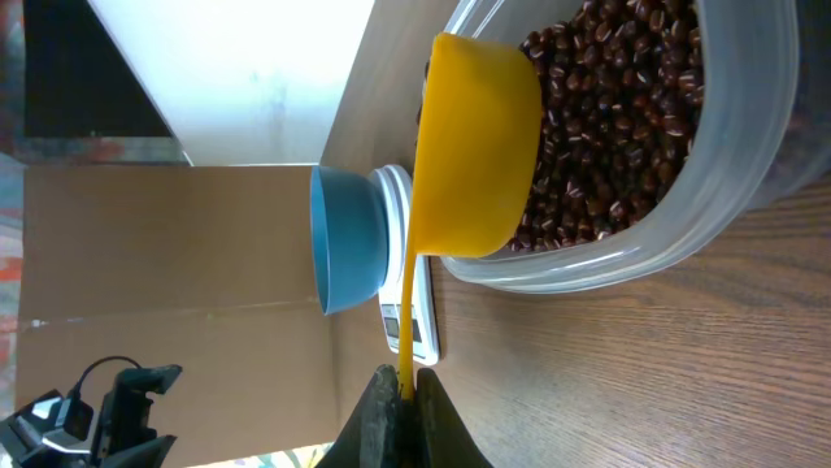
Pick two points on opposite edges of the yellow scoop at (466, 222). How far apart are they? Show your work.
True span ≈ 2.8 cm
Edges: (411, 214), (514, 229)
Span in pixels = √((514 - 411)² + (229 - 214)²) = 104 px
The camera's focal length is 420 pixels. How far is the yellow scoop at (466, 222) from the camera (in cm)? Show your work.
Depth = focal length × true span / span in pixels = 420 × 2.8 / 104 = 11.3 cm
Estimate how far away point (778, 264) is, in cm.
13.6
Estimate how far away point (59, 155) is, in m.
1.20
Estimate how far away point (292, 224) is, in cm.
126.3
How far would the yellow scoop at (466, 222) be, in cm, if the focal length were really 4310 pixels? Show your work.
Depth = focal length × true span / span in pixels = 4310 × 2.8 / 104 = 116.0 cm
